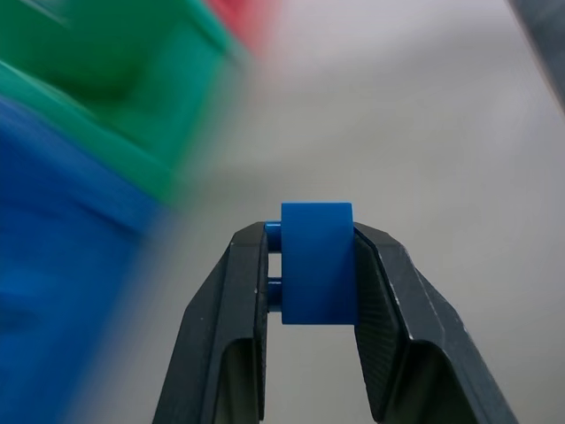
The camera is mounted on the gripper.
Q1. Not the pixel distance, the real one: how far is pixel (16, 95) from the small blue block at (315, 260)?
Options: 11.6 cm | 21.6 cm
A1. 11.6 cm

Q2. Not the pixel distance, the real one: how far is pixel (325, 281) from pixel (243, 269)?
Options: 2.3 cm | 10.0 cm | 4.8 cm
A2. 2.3 cm

Q3. Not the pixel distance, the real one: how far is pixel (405, 278) from pixel (225, 23)?
Options: 92.9 cm | 56.0 cm | 33.8 cm | 20.4 cm
A3. 20.4 cm

Q4. Not the pixel distance, the real one: how far is pixel (310, 270) from pixel (220, 312)?
Options: 16.5 cm | 9.2 cm | 2.8 cm | 5.1 cm
A4. 2.8 cm

Q5. Estimate the extra distance from the camera to pixel (225, 23) compared with pixel (243, 269).
Options: 14.3 cm | 9.3 cm | 4.0 cm | 6.1 cm
A5. 14.3 cm

Q6. Identify whichever of the small blue block at (315, 260) and pixel (16, 95) lies farther from the camera.
Options: pixel (16, 95) | the small blue block at (315, 260)
A6. pixel (16, 95)

Q7. From the camera's point of view, is pixel (220, 312) or pixel (325, 281) farther away?
Options: pixel (325, 281) | pixel (220, 312)
A7. pixel (325, 281)

